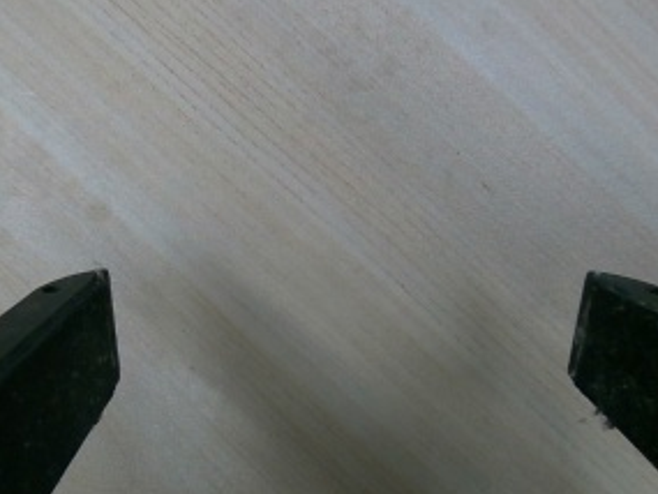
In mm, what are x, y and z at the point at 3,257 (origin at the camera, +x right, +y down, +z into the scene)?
(-81, 3, 120)

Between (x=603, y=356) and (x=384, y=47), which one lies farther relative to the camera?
(x=384, y=47)

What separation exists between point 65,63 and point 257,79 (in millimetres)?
47

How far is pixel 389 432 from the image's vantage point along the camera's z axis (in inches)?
4.85

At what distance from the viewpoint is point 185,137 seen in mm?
121

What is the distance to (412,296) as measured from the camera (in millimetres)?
123

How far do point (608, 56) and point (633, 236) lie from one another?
43 millimetres

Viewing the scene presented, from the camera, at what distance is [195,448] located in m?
0.12

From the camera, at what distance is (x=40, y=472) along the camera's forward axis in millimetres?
64

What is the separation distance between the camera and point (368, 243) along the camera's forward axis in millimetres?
122

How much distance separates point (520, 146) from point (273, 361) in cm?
7.9

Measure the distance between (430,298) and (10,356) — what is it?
3.55 inches

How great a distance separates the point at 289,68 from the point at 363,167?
0.03 metres

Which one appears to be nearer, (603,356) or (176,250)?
(603,356)

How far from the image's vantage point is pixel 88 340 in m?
0.08

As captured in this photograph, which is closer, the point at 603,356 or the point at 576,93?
the point at 603,356

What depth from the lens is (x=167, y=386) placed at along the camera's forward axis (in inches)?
4.79

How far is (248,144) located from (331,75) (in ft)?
0.09

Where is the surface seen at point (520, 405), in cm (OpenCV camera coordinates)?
(4.6, 3.9, 12.4)

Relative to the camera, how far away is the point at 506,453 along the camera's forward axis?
0.407 ft

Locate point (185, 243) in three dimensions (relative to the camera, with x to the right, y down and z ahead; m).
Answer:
(-0.035, -0.001, 0.121)
